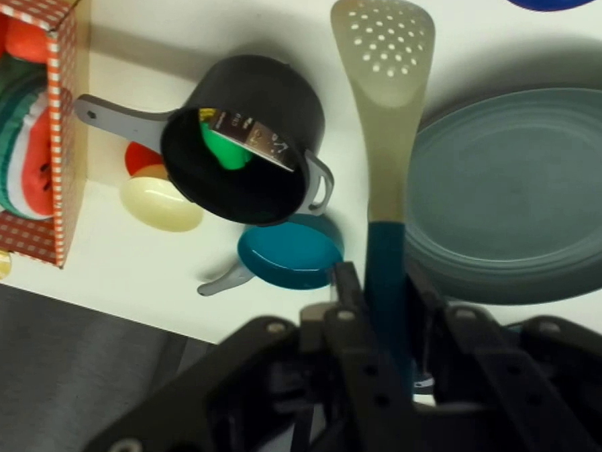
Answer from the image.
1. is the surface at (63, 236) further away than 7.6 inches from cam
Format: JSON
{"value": true}
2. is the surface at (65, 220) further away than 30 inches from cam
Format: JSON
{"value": false}
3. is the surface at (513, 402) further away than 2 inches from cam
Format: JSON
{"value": true}
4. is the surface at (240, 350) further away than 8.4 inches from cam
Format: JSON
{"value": false}
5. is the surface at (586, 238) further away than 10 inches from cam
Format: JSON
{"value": true}
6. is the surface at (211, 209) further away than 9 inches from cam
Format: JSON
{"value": true}
